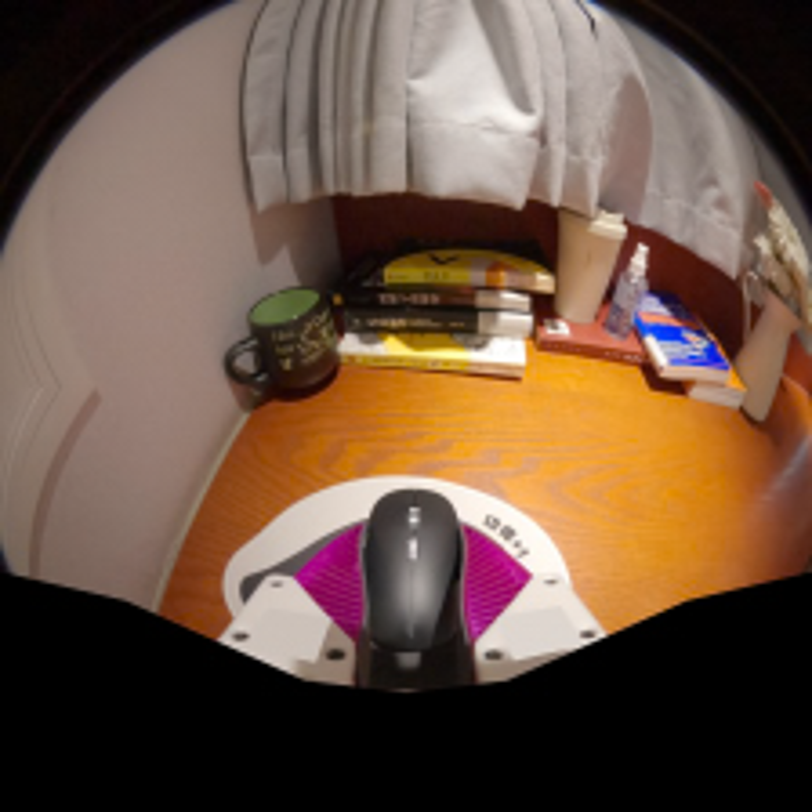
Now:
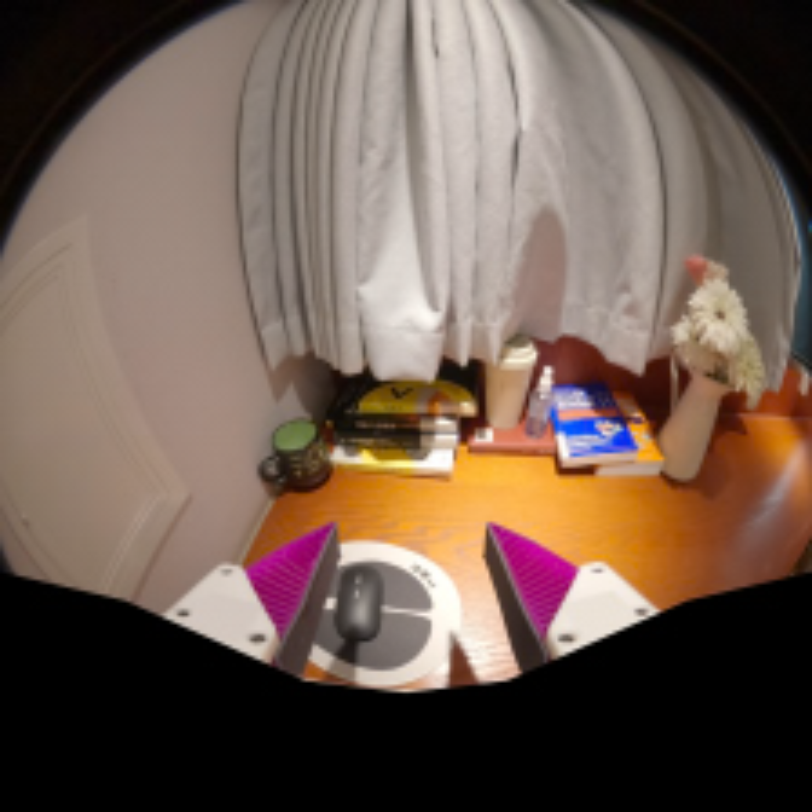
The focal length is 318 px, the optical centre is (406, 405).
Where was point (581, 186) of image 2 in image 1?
[648, 88]
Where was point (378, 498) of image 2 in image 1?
[415, 405]
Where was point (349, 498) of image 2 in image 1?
[368, 406]
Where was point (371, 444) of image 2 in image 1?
[401, 326]
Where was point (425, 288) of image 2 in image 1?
[509, 91]
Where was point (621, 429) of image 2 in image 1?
[708, 344]
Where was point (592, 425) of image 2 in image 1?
[679, 334]
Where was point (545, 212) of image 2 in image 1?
[632, 78]
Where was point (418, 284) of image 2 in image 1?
[499, 86]
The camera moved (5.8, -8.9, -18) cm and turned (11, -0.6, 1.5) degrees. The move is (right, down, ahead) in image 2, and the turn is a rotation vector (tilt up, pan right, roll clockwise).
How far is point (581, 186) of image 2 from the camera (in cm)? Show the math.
Same point in image 1: (648, 88)
Lens distortion: too large to triangulate
Depth by eye ≈ 37.9 cm
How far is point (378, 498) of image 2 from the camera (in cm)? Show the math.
Same point in image 1: (415, 405)
Lens distortion: small
Without the rotation = (415, 405) rotated by (-11, 0.6, -1.5) degrees = (419, 467)
Parallax in x = 419 − 378 = 41 px
Pixels from centre = 419 − 406 = 13 px
Depth = (focal length × move right − pixels from centre × move ahead) / parallax = (318 × 5.8 − 13 × (-18)) / 41 = (1844.4 − (-234)) / 41 = 2078.4 / 41 = 50.7 cm
